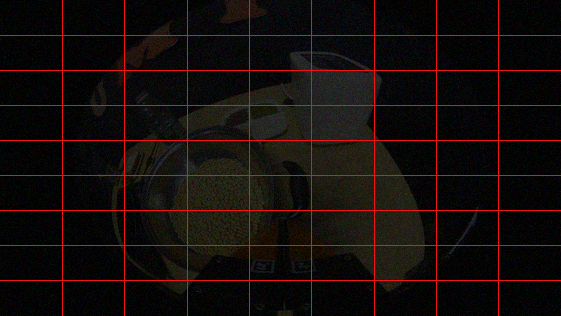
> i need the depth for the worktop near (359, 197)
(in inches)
~7.4 in
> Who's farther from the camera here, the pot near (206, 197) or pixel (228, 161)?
pixel (228, 161)
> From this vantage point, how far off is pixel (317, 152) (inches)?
~9.6 in
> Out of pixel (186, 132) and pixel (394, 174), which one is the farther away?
pixel (186, 132)
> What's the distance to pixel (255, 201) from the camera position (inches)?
~7.9 in
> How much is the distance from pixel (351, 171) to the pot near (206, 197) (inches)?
~10.1 in
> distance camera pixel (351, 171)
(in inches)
~8.5 in
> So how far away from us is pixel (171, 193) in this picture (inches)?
~8.7 in
